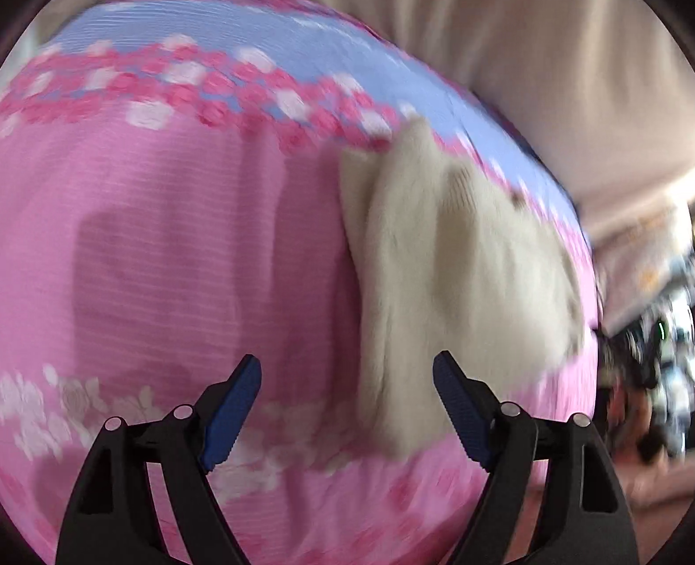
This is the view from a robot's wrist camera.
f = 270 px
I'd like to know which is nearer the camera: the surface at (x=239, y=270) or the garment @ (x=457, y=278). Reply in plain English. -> Of the garment @ (x=457, y=278) and the surface at (x=239, y=270), the one nearer the lens is the surface at (x=239, y=270).
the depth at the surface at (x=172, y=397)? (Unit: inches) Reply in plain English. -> Looking through the camera, the surface at (x=172, y=397) is about 4.8 in away.
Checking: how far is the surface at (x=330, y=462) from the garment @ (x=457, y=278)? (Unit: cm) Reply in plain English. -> Taking depth into account, the surface at (x=330, y=462) and the garment @ (x=457, y=278) are 17.2 cm apart.
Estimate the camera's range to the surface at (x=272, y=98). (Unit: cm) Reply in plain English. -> The surface at (x=272, y=98) sits 19.0 cm from the camera.
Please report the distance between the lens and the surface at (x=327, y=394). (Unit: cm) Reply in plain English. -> The surface at (x=327, y=394) lies at roughly 16.6 cm from the camera.
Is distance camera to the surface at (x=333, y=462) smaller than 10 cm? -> No.
